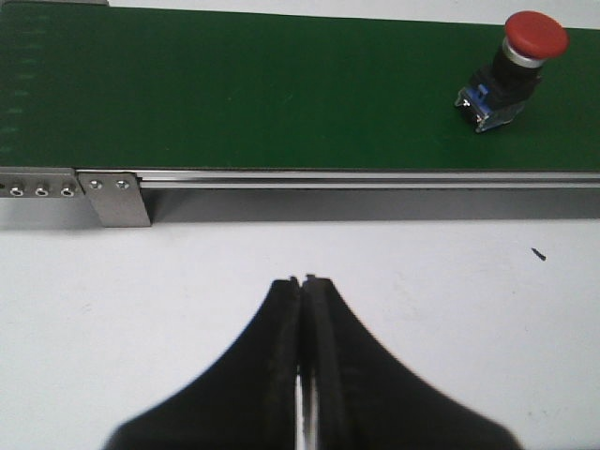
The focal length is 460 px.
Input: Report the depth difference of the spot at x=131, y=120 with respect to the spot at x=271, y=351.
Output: 8.7 in.
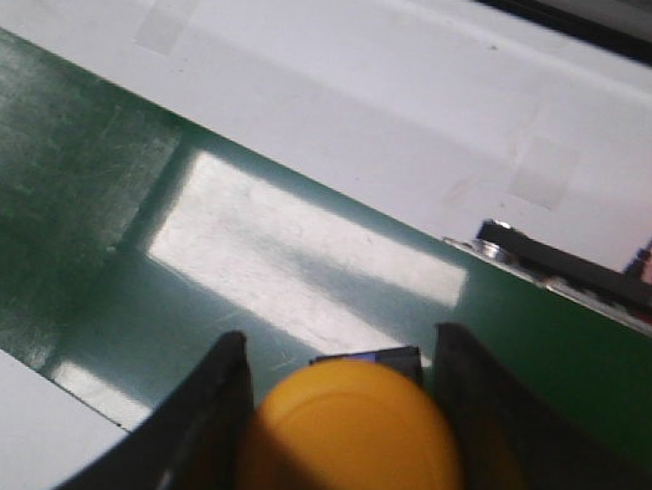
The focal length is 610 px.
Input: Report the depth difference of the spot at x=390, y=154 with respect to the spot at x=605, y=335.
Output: 4.2 in.
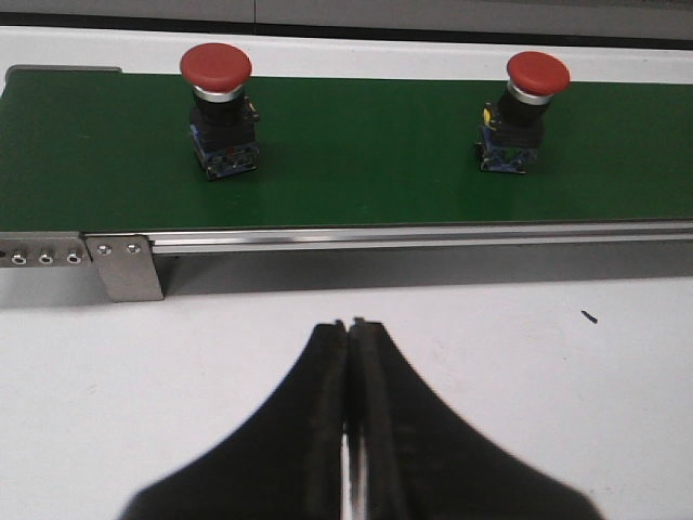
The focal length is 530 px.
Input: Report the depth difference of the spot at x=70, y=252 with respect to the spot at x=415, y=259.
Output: -4.0 in.
